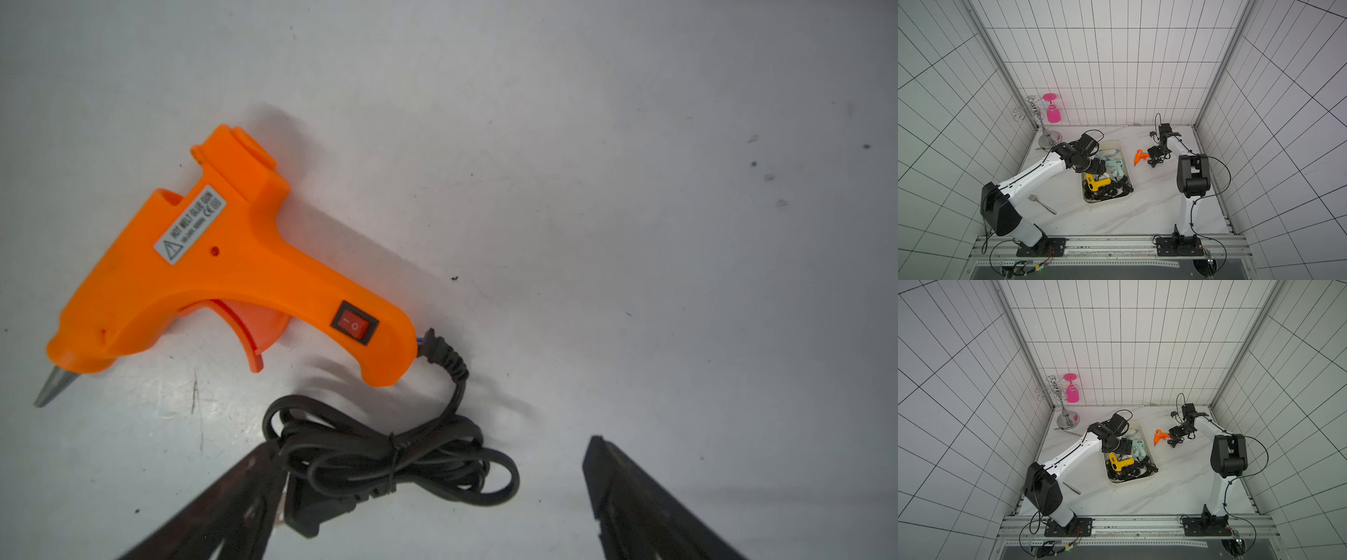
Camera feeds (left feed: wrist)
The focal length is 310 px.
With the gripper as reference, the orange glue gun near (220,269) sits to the left.
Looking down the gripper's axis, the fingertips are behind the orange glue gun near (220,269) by 1.4 inches.
